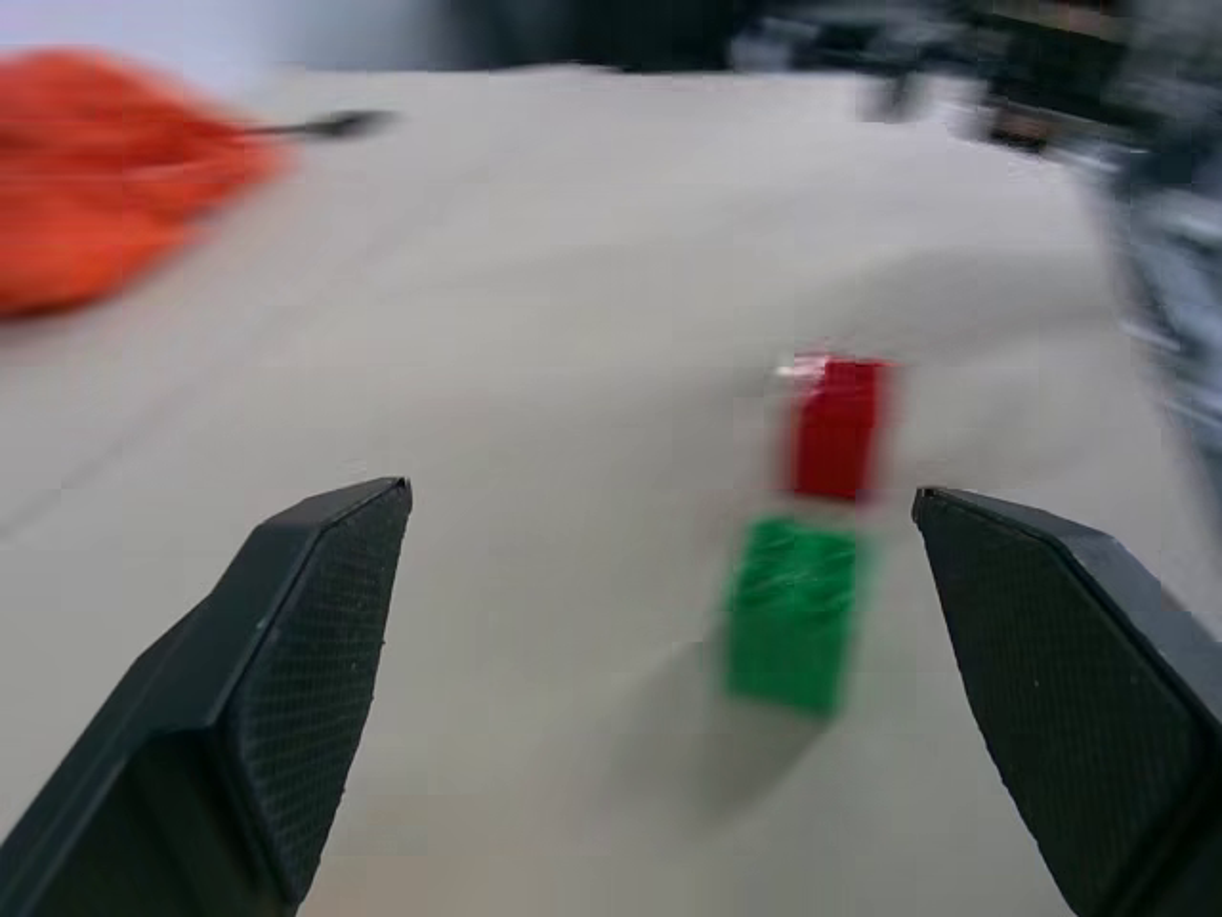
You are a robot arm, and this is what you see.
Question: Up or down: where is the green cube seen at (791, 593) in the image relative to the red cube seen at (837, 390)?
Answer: down

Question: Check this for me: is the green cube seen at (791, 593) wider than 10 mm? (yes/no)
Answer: Yes

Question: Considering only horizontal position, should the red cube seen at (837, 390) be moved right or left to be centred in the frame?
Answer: left

